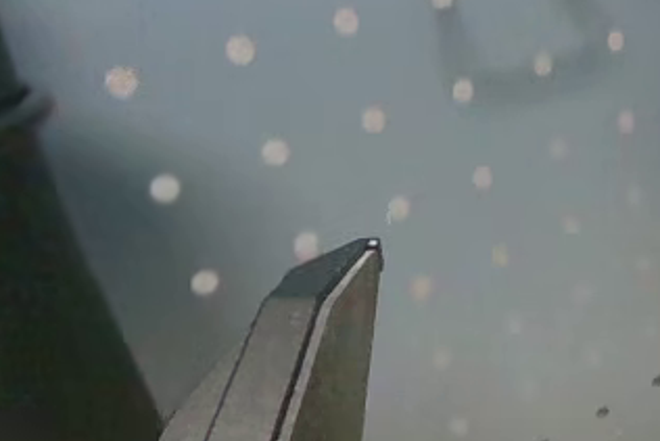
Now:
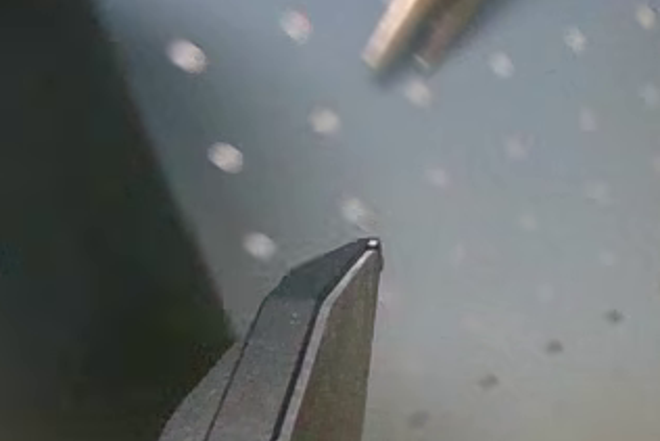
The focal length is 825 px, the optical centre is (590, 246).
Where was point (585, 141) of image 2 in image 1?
[569, 245]
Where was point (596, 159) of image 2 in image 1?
[580, 262]
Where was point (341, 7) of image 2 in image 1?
[320, 133]
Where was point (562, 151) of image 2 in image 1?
[546, 257]
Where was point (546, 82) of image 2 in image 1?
[528, 191]
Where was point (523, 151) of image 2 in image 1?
[506, 259]
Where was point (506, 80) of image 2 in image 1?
[487, 192]
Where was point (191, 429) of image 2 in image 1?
on the gripper
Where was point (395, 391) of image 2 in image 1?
out of view
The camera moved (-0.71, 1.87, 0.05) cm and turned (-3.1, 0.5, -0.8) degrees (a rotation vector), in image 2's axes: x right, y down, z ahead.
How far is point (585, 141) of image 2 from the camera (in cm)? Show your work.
Match in image 1: (569, 245)
Lens distortion: small
Without the rotation = (569, 245) rotated by (3.1, -0.5, 0.8) degrees = (562, 200)
Parallax in y = 200 - 141 = 59 px
Pixels from centre = 200 - 246 = -46 px
Depth = (focal length · move down - pixels from centre · move ahead) / parallax = (825 · 1.87 - (-46) · 0.05) / 59 = (1542.75 - (-2.3)) / 59 = 1545.05 / 59 = 26.2 cm
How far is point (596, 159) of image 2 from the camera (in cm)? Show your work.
Match in image 1: (580, 262)
Lens distortion: small
Without the rotation = (580, 262) rotated by (3.1, -0.5, 0.8) degrees = (573, 217)
Parallax in y = 217 - 159 = 58 px
Pixels from centre = 217 - 246 = -29 px
Depth = (focal length · move down - pixels from centre · move ahead) / parallax = (825 · 1.87 - (-29) · 0.05) / 58 = (1542.75 - (-1.45)) / 58 = 1544.2 / 58 = 26.6 cm
